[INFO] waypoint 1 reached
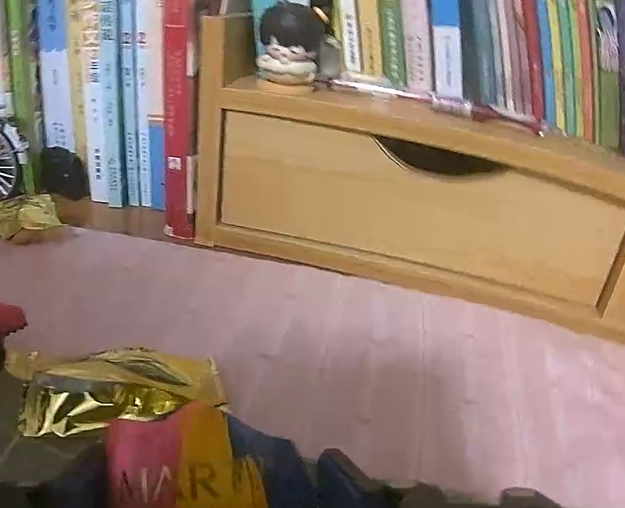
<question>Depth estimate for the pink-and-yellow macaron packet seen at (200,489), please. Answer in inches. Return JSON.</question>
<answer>{"value_in": 4}</answer>
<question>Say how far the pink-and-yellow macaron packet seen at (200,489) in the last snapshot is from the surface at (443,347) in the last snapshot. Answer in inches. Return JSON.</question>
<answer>{"value_in": 6}</answer>
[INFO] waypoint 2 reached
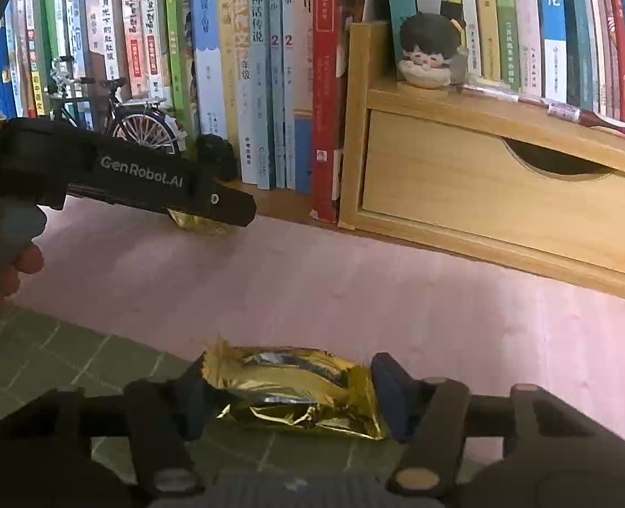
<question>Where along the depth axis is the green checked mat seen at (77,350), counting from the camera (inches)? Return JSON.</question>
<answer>{"value_in": 7}</answer>
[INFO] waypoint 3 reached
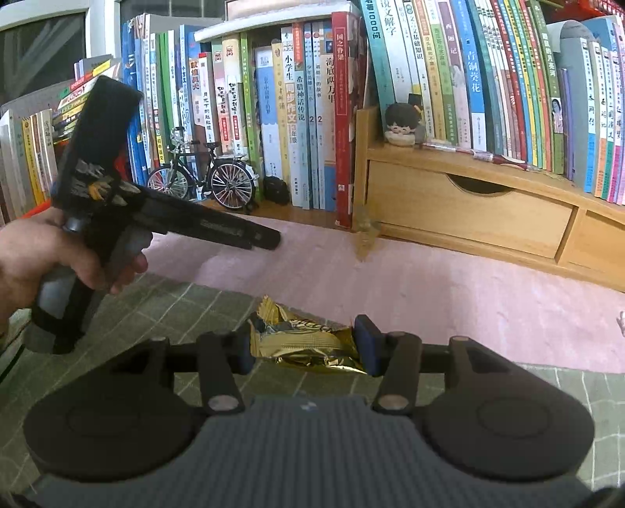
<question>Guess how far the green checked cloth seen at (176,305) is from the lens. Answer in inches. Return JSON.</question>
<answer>{"value_in": 8}</answer>
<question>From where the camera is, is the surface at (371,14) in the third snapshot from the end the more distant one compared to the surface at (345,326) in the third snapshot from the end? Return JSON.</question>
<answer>{"value": true}</answer>
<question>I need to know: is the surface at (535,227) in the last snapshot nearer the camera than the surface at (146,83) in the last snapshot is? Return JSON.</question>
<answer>{"value": true}</answer>
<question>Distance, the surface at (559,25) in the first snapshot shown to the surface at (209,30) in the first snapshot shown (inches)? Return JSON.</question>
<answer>{"value_in": 8}</answer>
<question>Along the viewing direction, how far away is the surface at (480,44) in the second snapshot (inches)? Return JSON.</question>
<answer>{"value_in": 9}</answer>
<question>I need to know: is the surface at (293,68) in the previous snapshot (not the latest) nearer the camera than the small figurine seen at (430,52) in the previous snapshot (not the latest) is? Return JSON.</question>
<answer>{"value": false}</answer>
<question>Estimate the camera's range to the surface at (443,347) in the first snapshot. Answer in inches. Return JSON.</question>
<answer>{"value_in": 9}</answer>
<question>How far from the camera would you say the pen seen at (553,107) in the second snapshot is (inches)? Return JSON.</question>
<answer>{"value_in": 8}</answer>
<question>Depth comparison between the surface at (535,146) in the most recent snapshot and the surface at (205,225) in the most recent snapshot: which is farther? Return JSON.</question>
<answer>{"value": "surface at (535,146) in the most recent snapshot"}</answer>
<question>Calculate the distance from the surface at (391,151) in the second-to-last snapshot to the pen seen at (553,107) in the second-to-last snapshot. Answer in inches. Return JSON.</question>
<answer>{"value_in": 4}</answer>
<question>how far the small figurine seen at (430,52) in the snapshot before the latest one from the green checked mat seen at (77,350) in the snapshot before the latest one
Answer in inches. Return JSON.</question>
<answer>{"value_in": 9}</answer>
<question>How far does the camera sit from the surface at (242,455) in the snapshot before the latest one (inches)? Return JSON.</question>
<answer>{"value_in": 5}</answer>
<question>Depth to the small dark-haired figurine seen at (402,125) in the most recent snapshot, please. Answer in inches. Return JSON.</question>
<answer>{"value_in": 10}</answer>
